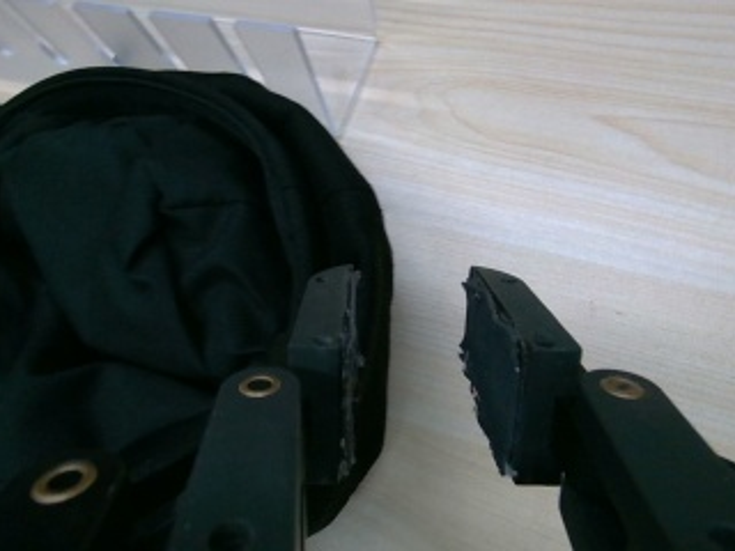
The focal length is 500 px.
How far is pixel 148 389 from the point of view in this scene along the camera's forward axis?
163 mm

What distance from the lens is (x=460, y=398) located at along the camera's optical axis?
0.631ft

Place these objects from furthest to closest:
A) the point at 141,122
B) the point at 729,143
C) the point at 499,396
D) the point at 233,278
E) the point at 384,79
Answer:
the point at 384,79 → the point at 729,143 → the point at 141,122 → the point at 233,278 → the point at 499,396

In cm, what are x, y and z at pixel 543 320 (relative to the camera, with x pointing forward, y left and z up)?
(8.2, -2.9, -0.7)

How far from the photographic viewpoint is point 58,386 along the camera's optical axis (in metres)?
0.153

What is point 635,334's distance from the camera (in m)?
0.189

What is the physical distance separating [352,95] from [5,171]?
0.496 ft

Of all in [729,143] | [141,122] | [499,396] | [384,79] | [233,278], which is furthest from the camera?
[384,79]

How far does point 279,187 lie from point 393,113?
0.346ft

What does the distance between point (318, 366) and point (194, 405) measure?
0.345 feet

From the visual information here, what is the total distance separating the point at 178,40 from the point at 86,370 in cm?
13.1

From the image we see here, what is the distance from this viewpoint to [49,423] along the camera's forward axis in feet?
0.473

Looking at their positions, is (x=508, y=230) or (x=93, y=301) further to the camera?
(x=508, y=230)

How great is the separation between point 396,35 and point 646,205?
0.483 feet

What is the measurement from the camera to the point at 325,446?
78 mm

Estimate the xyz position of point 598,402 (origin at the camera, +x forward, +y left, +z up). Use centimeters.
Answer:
(6.7, -3.1, -1.7)

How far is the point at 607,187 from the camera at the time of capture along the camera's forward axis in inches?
8.29

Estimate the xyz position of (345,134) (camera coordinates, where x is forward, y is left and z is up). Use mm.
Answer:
(242, 11, 68)

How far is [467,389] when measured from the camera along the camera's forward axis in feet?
0.633

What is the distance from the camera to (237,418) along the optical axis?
2.50 inches

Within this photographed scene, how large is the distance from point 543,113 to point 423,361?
126mm

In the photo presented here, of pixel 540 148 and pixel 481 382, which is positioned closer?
pixel 481 382

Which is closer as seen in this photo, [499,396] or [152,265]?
[499,396]
